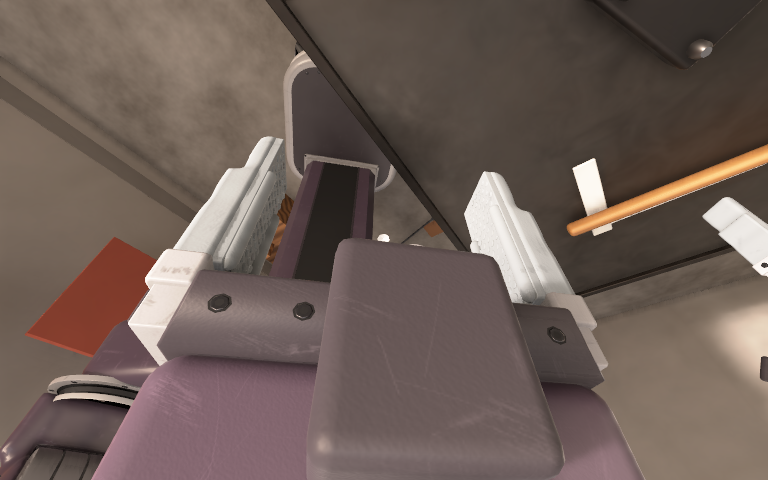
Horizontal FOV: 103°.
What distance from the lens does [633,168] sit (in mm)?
495

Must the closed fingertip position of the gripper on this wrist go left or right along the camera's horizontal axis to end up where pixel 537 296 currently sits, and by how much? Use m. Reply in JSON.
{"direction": "right", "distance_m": 0.049}

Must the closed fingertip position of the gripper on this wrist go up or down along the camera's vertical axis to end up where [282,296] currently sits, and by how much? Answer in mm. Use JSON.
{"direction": "down", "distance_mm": 43}

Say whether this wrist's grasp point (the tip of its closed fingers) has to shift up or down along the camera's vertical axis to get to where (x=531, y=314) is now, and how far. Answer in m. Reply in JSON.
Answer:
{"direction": "down", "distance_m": 0.049}

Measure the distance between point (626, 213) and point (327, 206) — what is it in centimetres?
70.3

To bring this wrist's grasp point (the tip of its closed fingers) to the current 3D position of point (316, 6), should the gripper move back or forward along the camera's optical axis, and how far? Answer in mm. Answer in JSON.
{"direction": "forward", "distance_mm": 195}

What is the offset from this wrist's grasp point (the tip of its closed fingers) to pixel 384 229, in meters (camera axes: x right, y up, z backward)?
(0.003, 0.027, -1.515)

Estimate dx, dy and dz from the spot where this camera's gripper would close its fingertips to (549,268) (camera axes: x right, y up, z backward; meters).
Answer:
(0.058, -0.040, 0.048)

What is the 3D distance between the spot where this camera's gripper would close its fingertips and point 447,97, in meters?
0.323

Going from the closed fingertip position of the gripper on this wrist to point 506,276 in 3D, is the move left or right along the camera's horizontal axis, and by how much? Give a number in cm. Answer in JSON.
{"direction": "right", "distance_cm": 4.7}

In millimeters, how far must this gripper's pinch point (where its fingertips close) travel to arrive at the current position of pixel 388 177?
1020

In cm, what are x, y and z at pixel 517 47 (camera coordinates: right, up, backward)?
(16.4, 23.6, -37.8)

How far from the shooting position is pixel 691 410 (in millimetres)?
1748

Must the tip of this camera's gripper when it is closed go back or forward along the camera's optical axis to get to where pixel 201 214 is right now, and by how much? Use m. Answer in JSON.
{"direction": "back", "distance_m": 0.058}

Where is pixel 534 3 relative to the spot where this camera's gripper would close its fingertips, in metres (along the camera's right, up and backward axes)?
(0.170, 0.236, -0.193)

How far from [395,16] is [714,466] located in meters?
2.525

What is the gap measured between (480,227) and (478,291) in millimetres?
100

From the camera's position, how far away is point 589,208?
546 mm

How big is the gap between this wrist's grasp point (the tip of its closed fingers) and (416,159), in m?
0.347

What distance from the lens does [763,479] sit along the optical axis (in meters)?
1.480
